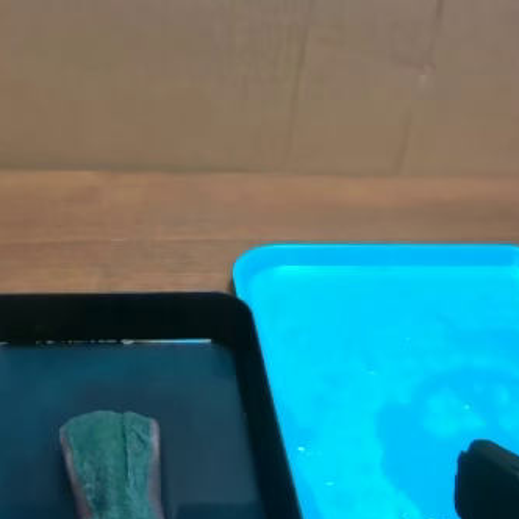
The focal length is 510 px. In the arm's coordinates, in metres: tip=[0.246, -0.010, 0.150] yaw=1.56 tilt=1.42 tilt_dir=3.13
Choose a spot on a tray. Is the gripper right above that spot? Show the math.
Tray: at (441, 344)
Where the gripper would land: below the picture
Gap right in the picture ≈ 0.176 m
Gap up in the picture ≈ 0.218 m
Picture right, in the arm's axes = (cos(yaw), sin(yaw)) = (cos(1.56), sin(1.56)) = (0.011, 1.000)
Picture up, in the arm's axes = (-sin(yaw), cos(yaw)) = (-1.000, 0.011)
Move = gap right × picture right + gap up × picture up = 0.176 × (0.011, 1.000) + 0.218 × (-1.000, 0.011) = (-0.216, 0.178) m
Goal = tip + move = (0.246, -0.010) + (-0.216, 0.178) = (0.030, 0.168) m
Distance to move = √((-0.216)² + 0.178²) = 0.280 m
Lined up (within 0.02 m)? 0.280 ≥ 0.02, so no
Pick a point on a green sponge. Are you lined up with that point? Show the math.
Green sponge: at (108, 438)
Where the gripper would land: below the picture
Gap right in the picture ≈ -0.043 m
Gap up in the picture ≈ 0.103 m
Picture right, in the arm's axes = (cos(yaw), sin(yaw)) = (cos(1.56), sin(1.56)) = (0.011, 1.000)
Picture up, in the arm's axes = (-sin(yaw), cos(yaw)) = (-1.000, 0.011)
Move = gap right × picture right + gap up × picture up = -0.043 × (0.011, 1.000) + 0.103 × (-1.000, 0.011) = (-0.103, -0.042) m
Goal = tip + move = (0.246, -0.010) + (-0.103, -0.042) = (0.143, -0.052) m
Distance to move = √((-0.103)² + (-0.042)²) = 0.111 m
Lined up (within 0.02 m)? 0.111 ≥ 0.02, so no
